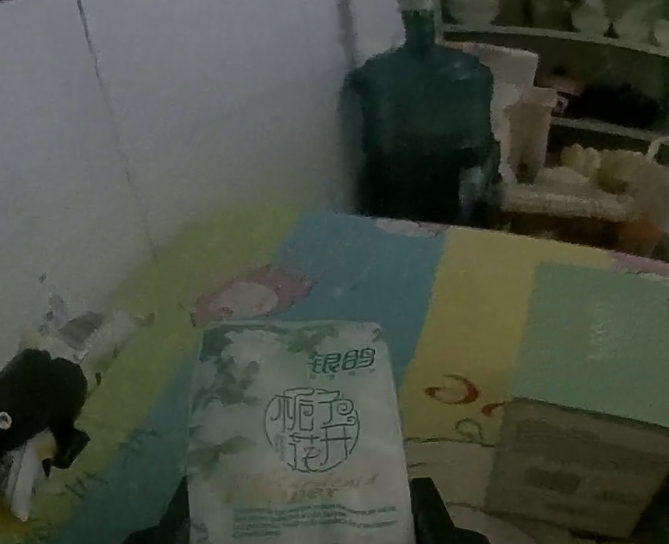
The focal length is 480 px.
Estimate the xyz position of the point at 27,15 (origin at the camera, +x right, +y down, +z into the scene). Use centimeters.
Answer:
(-21.5, -20.2, 26.4)

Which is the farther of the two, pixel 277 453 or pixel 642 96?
pixel 642 96

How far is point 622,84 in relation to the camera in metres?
1.573

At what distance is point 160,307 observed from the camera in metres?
0.335

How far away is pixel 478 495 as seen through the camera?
0.173 metres

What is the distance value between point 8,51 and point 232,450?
12.89 inches

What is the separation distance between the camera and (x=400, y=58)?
2.698 feet

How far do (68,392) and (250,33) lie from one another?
0.532 m

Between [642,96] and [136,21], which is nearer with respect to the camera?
[136,21]

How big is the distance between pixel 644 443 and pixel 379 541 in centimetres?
9.2

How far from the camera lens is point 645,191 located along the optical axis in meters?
0.850

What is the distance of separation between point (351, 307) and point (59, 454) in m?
0.195

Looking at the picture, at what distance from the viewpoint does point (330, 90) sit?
798 mm

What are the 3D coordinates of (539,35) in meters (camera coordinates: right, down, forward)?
(0.748, -0.905, 1.514)

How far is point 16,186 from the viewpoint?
282 millimetres

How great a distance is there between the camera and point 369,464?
10.0 cm

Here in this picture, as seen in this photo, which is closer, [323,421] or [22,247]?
[323,421]

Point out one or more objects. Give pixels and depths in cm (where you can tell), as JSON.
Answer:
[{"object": "mat", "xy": [478, 275], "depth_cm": 31.5}, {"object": "white tissue pack", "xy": [299, 446], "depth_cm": 10.2}, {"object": "water jug", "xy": [423, 119]}, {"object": "pale green box", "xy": [603, 400], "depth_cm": 12.7}]
